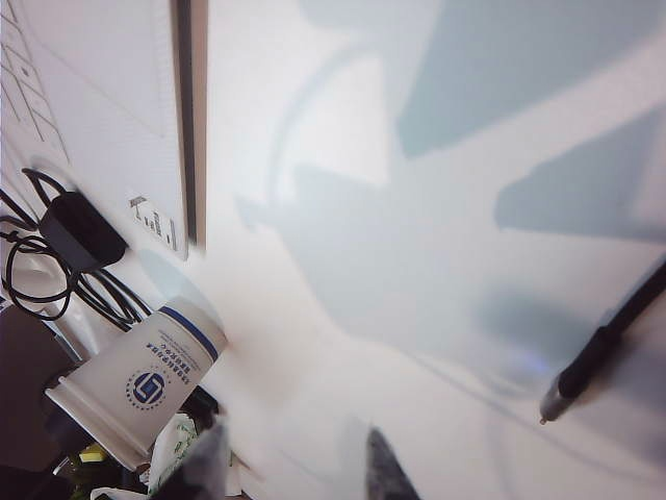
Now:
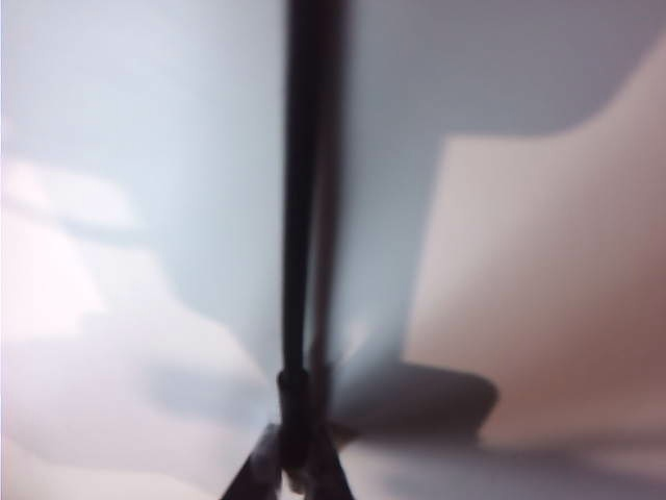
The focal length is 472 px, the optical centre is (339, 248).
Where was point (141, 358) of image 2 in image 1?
[489, 280]
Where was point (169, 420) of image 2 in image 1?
[466, 333]
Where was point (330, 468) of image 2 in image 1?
on the gripper
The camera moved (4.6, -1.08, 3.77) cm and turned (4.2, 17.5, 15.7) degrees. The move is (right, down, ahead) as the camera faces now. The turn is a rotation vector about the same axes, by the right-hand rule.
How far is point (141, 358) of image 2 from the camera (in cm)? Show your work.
In image 1: (489, 280)
Lens distortion: small
Corrected for the turn = (489, 280) rotated by (-4.2, -17.5, -15.7) degrees = (350, 292)
Shift in x = 350 - 141 = 209 px
Pixels from centre = 350 - 339 = 11 px
Depth = (focal length * move right - pixels from centre * move ahead) / shift = (472 * 4.6 - 11 * 3.77) / 209 = (2171.2 - 41.47) / 209 = 2129.73 / 209 = 10.2 cm
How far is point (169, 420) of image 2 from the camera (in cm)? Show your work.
In image 1: (466, 333)
Lens distortion: small
Corrected for the turn = (466, 333) rotated by (-4.2, -17.5, -15.7) degrees = (344, 347)
Shift in x = 344 - 169 = 175 px
Pixels from centre = 344 - 339 = 5 px
Depth = (focal length * move right - pixels from centre * move ahead) / shift = (472 * 4.6 - 5 * 3.77) / 175 = (2171.2 - 18.85) / 175 = 2152.35 / 175 = 12.3 cm
